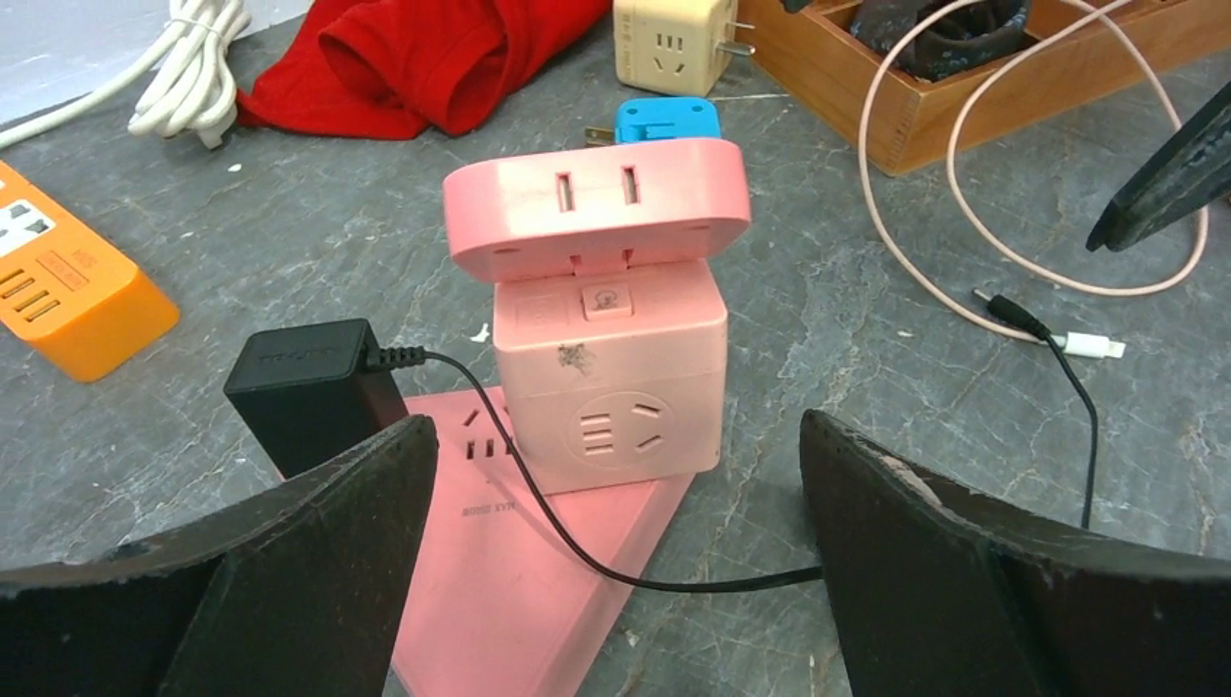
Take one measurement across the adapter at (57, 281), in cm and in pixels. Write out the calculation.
Actual size ~ 5.3 cm
Endpoints: (17, 334), (95, 234)
Size in pixels = sqrt((95 - 17)**2 + (334 - 234)**2) = 127 px
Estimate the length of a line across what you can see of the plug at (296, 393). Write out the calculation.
Actual size ~ 4.0 cm
Endpoints: (245, 422), (380, 348)
Size in pixels = sqrt((380 - 245)**2 + (422 - 348)**2) = 154 px
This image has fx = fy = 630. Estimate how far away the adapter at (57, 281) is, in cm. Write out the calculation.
Depth = focal length * actual size / size in pixels = 630 * 5.3 / 127 = 26.3 cm
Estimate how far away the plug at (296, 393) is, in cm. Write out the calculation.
Depth = focal length * actual size / size in pixels = 630 * 4.0 / 154 = 16.4 cm
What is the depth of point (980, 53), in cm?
29.2
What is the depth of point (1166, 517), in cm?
21.8
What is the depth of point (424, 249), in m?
0.311
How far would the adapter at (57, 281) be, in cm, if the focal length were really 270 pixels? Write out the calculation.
Depth = focal length * actual size / size in pixels = 270 * 5.3 / 127 = 11.3 cm
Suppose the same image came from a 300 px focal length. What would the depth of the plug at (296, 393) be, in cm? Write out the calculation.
Depth = focal length * actual size / size in pixels = 300 * 4.0 / 154 = 7.8 cm
